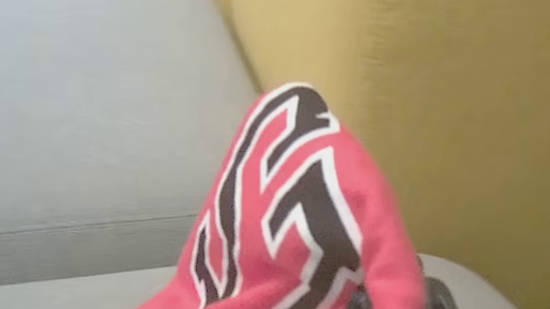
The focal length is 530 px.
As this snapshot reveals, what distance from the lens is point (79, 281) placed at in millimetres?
373

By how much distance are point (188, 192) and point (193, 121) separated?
0.136 meters

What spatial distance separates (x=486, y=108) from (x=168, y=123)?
0.342 m

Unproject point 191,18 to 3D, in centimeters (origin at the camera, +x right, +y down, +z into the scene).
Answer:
(-14.4, -24.2, 108.2)

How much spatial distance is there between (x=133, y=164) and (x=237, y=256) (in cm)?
44.4

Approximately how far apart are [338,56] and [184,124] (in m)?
0.207

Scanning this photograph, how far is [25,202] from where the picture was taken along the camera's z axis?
50.7 centimetres

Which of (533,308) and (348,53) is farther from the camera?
(533,308)

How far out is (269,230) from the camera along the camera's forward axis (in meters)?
0.115

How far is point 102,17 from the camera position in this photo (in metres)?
1.011

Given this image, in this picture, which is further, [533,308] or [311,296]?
[533,308]

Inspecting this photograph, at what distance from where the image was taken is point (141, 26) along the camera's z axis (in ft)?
3.213

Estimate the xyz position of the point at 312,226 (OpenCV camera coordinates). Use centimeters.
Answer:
(0.7, 1.4, 10.6)

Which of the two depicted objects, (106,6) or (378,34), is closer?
(378,34)

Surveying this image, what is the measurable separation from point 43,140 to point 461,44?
1.340 ft

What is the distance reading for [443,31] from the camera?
0.431m

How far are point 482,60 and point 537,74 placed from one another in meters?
0.059

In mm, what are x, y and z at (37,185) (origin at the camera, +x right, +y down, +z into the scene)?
(-205, 31, 523)

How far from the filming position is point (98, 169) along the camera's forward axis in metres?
0.543

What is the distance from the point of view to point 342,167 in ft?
0.352

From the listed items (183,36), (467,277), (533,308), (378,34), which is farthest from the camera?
(183,36)

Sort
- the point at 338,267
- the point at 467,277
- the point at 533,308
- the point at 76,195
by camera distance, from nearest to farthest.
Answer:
1. the point at 338,267
2. the point at 467,277
3. the point at 76,195
4. the point at 533,308

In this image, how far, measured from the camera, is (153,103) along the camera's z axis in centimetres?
67.2
